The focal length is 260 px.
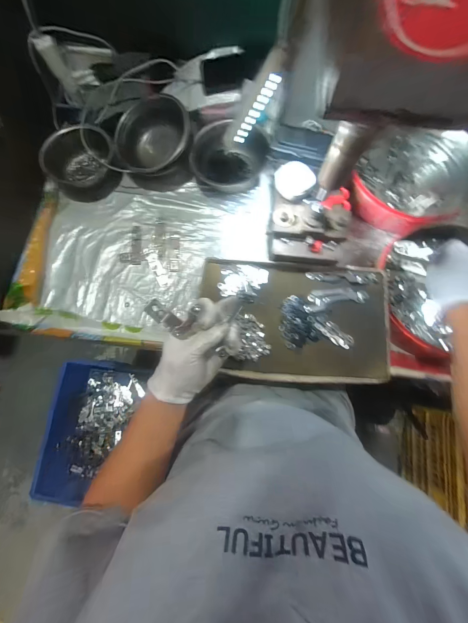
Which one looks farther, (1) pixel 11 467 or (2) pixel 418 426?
(1) pixel 11 467

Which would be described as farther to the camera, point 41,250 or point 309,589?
point 41,250

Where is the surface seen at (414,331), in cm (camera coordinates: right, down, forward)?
(33.2, 3.6, 49.0)

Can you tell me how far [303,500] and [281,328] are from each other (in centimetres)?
24.2

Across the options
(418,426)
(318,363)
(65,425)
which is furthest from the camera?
(65,425)

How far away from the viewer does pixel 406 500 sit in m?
0.241

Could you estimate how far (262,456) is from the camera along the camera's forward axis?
0.295 meters

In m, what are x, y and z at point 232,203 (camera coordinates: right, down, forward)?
(-0.003, -0.236, 0.562)

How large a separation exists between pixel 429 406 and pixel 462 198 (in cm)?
43.0

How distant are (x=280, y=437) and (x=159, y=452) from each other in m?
0.168

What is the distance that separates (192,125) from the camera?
1.768 feet

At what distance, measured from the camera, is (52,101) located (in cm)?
54.6

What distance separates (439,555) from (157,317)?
1.032 ft

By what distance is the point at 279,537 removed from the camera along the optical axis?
216mm

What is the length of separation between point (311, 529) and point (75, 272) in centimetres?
56.0

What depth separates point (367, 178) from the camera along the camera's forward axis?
1.825 feet

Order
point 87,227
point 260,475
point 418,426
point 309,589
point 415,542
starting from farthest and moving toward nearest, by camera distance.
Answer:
point 87,227 → point 418,426 → point 260,475 → point 415,542 → point 309,589

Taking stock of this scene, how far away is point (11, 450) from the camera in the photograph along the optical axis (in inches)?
44.14

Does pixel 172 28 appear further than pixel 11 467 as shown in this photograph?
No

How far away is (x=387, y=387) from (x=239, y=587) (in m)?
0.485

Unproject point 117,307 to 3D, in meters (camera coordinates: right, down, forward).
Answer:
(-0.233, -0.010, 0.517)

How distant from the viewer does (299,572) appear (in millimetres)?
189

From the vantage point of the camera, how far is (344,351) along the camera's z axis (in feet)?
1.392
